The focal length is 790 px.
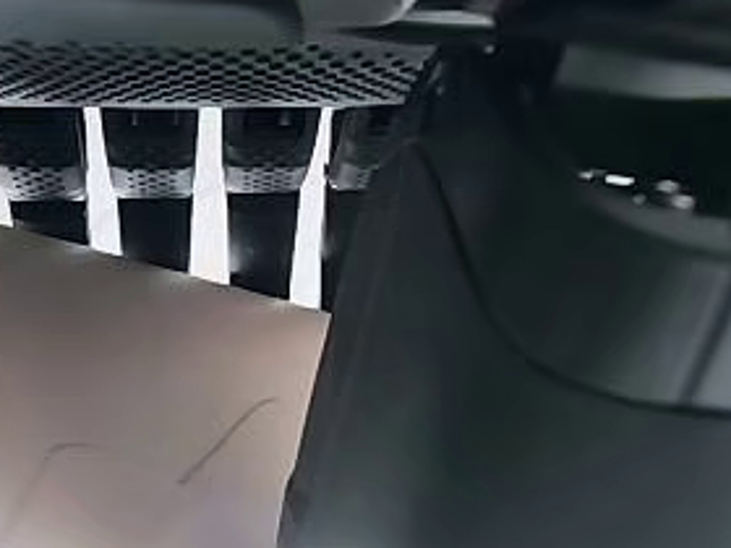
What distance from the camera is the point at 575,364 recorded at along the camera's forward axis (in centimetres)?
5.8

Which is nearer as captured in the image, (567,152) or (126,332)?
(567,152)

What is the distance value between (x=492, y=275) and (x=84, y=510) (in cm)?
6.3

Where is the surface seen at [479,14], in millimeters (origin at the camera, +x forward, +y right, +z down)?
(58, 8, -19)

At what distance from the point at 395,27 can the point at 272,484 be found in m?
0.07

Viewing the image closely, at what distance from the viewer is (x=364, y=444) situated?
0.07 metres

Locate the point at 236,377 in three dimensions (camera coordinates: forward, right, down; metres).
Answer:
(0.107, -0.018, 0.014)

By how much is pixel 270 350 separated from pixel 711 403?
2.46 inches

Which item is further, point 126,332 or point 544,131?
point 126,332

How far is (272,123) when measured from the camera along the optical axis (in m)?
0.13

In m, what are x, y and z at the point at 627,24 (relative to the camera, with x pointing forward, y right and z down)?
(0.055, 0.017, -0.016)

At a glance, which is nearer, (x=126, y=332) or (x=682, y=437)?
(x=682, y=437)

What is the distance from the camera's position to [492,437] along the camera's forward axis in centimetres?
6.2

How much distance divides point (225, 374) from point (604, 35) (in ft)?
0.23

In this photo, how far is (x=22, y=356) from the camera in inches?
3.67

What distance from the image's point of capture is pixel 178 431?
0.10m

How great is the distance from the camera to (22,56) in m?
0.08

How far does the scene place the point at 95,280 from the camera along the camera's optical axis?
0.10 meters

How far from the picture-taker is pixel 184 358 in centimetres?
10.5
